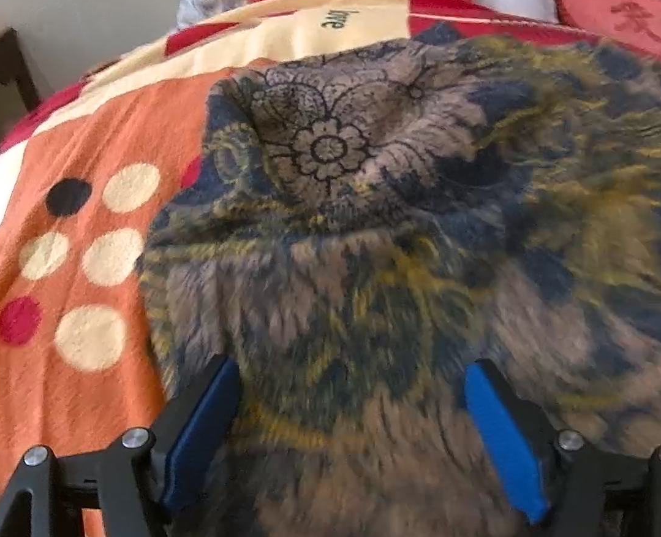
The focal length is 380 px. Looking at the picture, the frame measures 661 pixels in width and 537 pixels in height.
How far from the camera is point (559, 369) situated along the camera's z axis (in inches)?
4.29

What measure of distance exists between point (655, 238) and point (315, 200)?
15.2 cm

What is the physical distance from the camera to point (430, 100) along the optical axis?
152 millimetres

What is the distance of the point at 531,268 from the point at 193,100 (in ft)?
0.657

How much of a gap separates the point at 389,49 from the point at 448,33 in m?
0.040

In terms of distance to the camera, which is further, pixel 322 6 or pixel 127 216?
pixel 322 6

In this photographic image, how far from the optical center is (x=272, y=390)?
0.379 feet

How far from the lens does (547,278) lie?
0.126 meters

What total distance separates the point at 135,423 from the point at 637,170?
242 mm

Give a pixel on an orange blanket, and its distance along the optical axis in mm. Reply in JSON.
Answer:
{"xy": [79, 140], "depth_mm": 205}

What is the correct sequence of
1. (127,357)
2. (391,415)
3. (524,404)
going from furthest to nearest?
(127,357) → (391,415) → (524,404)

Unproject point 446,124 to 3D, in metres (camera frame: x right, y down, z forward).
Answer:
(0.048, -0.060, 0.143)

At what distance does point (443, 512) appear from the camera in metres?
0.090

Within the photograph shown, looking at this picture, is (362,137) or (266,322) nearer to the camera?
(266,322)

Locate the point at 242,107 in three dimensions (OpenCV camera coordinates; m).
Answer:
(-0.040, -0.071, 0.152)

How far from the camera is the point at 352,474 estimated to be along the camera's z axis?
103 mm

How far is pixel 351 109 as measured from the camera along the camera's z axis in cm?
15.4

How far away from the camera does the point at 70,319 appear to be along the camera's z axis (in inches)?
5.53
